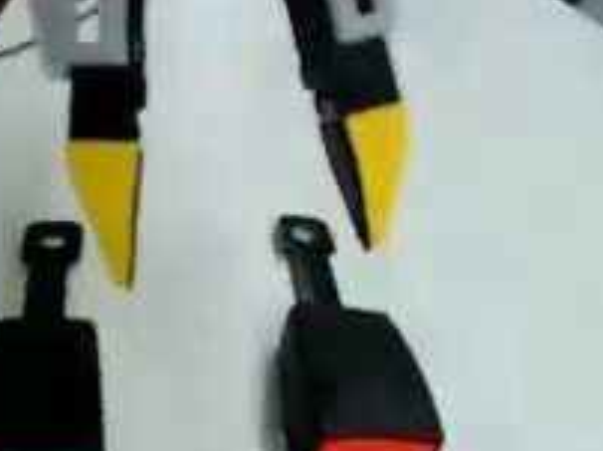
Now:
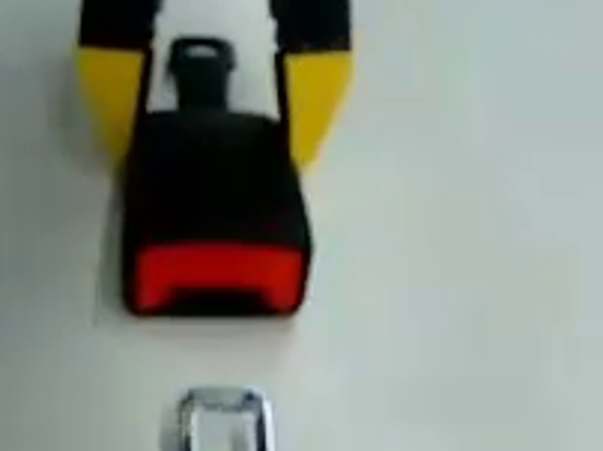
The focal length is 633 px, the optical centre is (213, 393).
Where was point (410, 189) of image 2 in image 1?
[476, 355]
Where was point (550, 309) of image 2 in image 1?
[587, 448]
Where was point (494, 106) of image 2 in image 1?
[520, 261]
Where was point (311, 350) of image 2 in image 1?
out of view
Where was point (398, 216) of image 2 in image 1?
[472, 381]
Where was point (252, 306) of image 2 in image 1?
out of view
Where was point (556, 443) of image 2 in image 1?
out of view
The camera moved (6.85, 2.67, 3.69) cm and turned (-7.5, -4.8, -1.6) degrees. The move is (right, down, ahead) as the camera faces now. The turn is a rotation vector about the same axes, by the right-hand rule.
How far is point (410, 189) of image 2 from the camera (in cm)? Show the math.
Same point in image 1: (476, 355)
Lens distortion: too large to triangulate
Depth by eye: about 21.4 cm
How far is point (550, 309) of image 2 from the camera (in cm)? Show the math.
Same point in image 1: (587, 448)
Lens distortion: too large to triangulate
Depth by eye: about 19.1 cm
